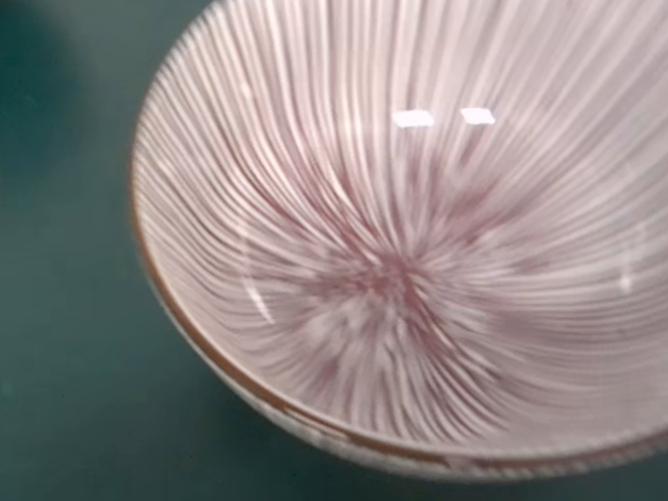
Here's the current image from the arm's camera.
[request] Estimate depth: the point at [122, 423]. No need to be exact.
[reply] Approximately 16 centimetres.
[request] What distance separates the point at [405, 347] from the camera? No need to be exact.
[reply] Approximately 17 centimetres.
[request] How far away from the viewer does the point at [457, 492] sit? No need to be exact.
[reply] Approximately 16 centimetres.
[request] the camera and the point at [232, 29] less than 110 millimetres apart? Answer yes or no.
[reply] No.
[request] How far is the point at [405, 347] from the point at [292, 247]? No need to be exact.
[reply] Approximately 3 centimetres.
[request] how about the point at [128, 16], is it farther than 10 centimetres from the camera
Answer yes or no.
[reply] Yes.
